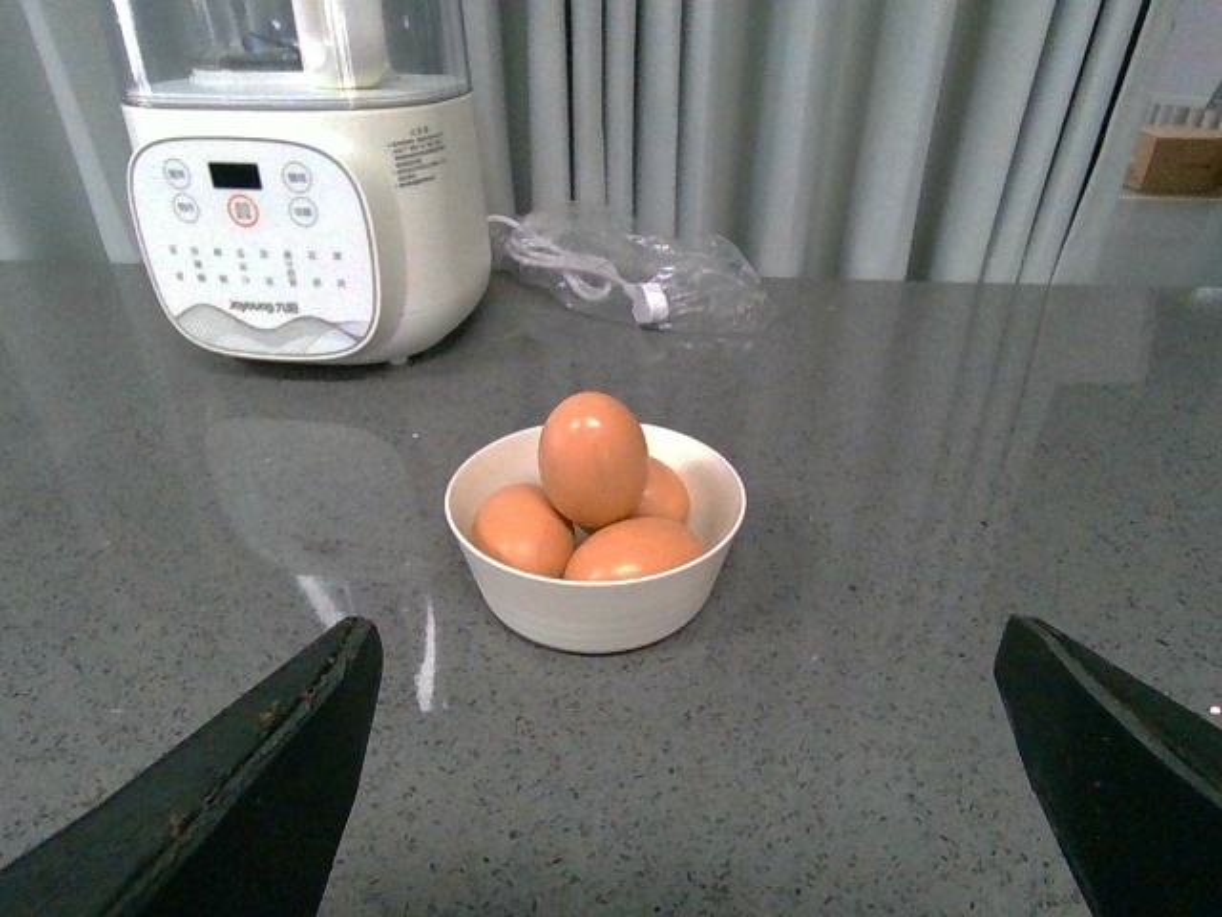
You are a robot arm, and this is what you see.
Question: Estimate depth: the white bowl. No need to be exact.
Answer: 28 cm

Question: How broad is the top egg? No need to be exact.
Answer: 4 cm

